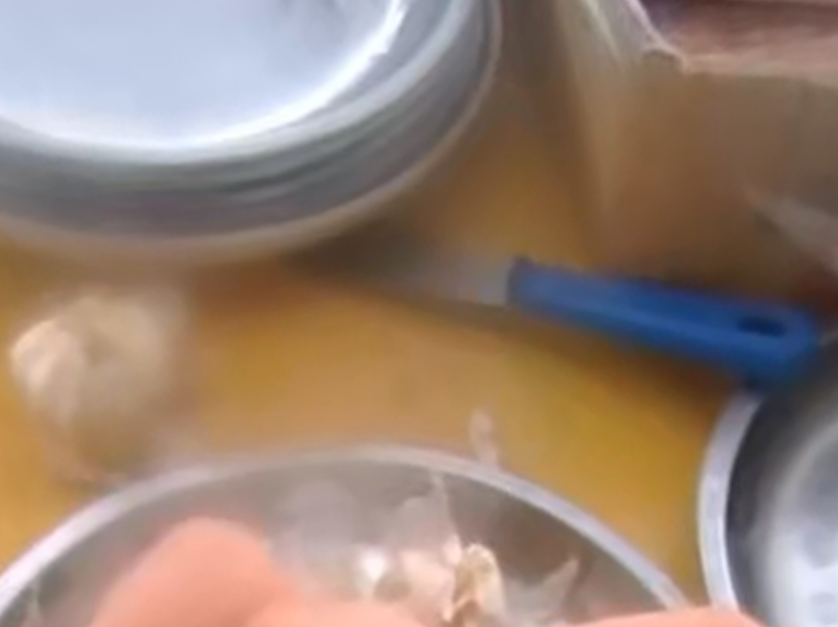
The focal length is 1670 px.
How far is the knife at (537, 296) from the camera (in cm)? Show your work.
Opposite edges: (344, 242), (815, 356)
Physical span across the view ≈ 13.4 cm
Span in pixels = √((815 - 344)² + (356 - 242)²) = 485 px
Distance from the camera = focal length · physical span / span in pixels = 1670 · 13.4 / 485 = 46.1 cm
